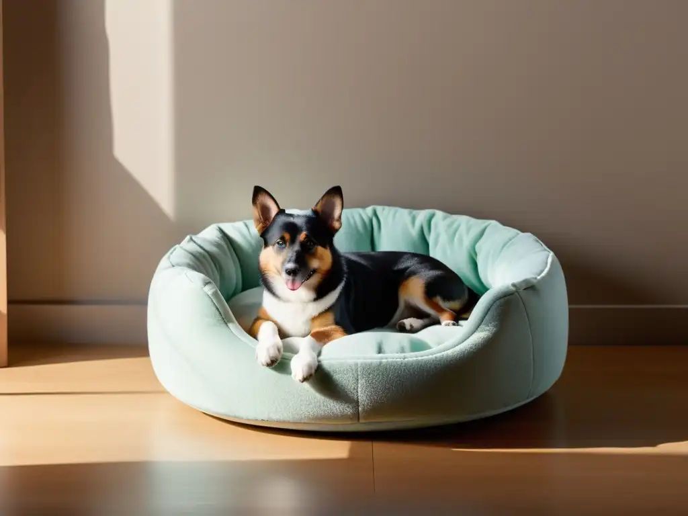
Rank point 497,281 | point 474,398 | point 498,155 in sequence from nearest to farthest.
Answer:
point 474,398 → point 497,281 → point 498,155

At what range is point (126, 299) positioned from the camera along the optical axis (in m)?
3.69

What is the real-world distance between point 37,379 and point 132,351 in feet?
1.78

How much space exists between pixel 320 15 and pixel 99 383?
185 cm

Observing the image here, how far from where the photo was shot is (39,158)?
11.8ft

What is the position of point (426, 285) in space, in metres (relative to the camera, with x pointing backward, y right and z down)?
(-2.99, 0.31, 0.10)

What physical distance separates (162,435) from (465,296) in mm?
1266

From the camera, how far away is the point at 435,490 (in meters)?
2.00

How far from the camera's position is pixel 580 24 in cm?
358

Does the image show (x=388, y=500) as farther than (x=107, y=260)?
No

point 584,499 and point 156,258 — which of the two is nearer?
point 584,499

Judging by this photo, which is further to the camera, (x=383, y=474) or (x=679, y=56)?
(x=679, y=56)

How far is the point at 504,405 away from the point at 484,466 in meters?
0.32

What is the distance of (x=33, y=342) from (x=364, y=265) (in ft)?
5.39

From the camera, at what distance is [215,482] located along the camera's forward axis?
6.70 feet

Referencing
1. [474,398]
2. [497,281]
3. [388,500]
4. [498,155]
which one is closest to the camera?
[388,500]

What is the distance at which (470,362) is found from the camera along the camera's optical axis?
2318 mm

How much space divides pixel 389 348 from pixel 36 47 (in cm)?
221

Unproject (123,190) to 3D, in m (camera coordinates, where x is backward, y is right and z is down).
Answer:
(-3.65, -1.01, -0.31)

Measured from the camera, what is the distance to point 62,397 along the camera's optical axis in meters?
2.77

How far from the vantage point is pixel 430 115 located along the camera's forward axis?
3650mm

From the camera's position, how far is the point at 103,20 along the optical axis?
3.54 metres

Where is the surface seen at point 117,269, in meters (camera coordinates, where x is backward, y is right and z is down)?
(-3.68, -1.04, 0.05)
